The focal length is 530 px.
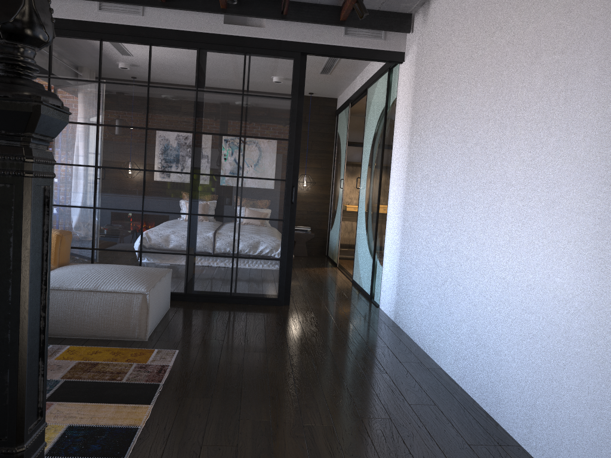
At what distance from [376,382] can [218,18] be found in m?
3.43

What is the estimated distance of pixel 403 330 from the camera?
14.5 feet

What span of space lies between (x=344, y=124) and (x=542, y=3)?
5.63 metres

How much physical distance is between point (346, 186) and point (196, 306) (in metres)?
4.99

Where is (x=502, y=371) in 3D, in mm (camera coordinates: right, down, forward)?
(998, 706, 2677)

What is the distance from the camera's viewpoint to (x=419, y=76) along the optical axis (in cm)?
443

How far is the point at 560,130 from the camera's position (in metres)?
2.30

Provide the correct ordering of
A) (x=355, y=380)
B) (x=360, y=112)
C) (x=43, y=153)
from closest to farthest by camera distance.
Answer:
(x=43, y=153)
(x=355, y=380)
(x=360, y=112)

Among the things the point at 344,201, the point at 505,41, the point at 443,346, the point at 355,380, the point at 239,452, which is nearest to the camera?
the point at 239,452

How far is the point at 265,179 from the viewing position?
4.92 meters

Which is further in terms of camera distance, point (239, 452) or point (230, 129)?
point (230, 129)

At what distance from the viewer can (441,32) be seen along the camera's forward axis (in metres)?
3.94

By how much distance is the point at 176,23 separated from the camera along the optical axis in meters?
4.70

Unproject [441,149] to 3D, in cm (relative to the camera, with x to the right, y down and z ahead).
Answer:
(97, -59, 378)

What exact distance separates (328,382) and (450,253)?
1.17 metres

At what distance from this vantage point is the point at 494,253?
285 centimetres

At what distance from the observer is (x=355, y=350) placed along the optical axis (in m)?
3.77

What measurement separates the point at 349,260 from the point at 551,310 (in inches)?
256

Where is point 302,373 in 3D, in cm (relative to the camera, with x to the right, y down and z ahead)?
(-2, 86, 323)

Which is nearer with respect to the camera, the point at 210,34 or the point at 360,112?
the point at 210,34

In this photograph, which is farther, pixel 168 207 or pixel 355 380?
pixel 168 207

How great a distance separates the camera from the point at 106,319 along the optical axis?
3574 mm

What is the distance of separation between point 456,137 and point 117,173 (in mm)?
2998
